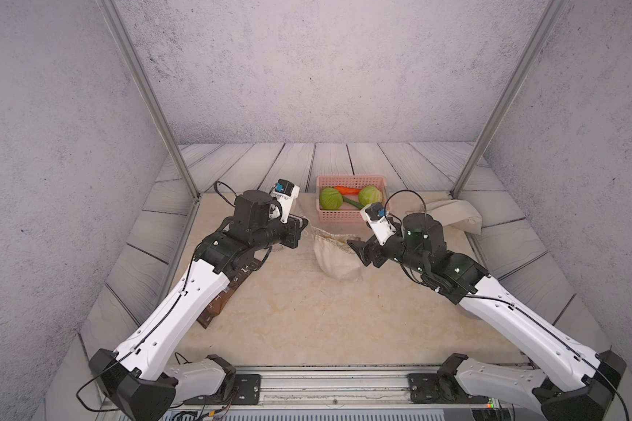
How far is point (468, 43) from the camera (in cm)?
82.3
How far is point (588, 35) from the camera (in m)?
0.67
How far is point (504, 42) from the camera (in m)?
0.82
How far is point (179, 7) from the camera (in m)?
0.75
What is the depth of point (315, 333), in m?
0.85
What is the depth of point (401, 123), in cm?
101.8
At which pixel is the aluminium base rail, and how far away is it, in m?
(289, 388), 0.758 m
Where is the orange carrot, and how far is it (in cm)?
(343, 190), 122.0 cm
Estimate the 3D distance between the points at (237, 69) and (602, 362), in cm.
105.5
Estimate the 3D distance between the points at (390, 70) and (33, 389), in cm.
118.7
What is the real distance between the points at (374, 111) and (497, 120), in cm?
43.6
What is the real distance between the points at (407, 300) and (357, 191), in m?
0.50
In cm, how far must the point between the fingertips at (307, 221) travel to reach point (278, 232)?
12.6
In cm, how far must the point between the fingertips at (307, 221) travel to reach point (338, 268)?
20.8
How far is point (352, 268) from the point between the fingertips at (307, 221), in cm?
22.6
